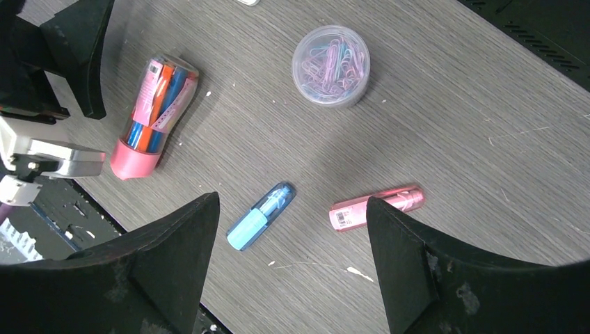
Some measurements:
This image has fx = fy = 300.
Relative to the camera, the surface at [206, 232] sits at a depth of 13.2 centimetres.
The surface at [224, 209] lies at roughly 31.8 centimetres from the camera.
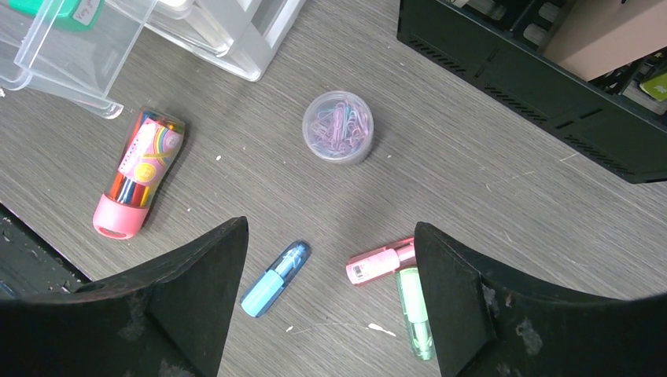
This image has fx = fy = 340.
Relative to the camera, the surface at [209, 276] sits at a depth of 10.7 centimetres.
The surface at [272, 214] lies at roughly 34.1 centimetres from the camera.
